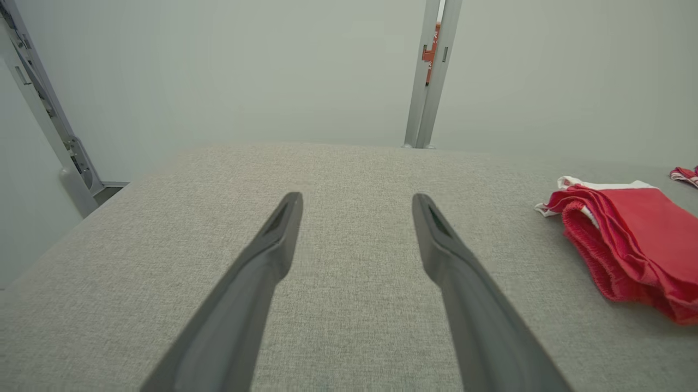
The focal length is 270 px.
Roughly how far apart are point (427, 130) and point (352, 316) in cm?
65.5

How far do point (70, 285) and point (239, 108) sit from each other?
0.595m

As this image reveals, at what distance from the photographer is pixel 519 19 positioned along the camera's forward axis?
1.979 feet

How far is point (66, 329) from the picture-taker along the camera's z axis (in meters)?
0.179

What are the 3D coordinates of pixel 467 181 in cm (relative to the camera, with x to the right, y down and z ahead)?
(15.7, -0.6, 35.4)

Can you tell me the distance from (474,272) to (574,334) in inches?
7.71

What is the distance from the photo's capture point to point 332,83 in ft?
2.257

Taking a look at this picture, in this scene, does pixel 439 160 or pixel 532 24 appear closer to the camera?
pixel 439 160

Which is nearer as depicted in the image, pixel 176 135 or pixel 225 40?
pixel 225 40

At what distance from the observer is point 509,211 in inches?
11.72

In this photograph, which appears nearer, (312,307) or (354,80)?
(312,307)

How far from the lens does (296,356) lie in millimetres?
172

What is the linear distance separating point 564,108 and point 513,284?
732 mm

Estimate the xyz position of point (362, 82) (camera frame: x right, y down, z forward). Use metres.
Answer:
(0.032, -0.267, 0.686)

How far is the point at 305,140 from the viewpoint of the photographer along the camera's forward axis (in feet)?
2.534

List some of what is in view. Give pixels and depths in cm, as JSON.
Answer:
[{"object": "back wall", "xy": [217, 66], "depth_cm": 66.4}]

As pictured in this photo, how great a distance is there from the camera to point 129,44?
0.633 m

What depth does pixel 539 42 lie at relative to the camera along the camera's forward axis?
630mm
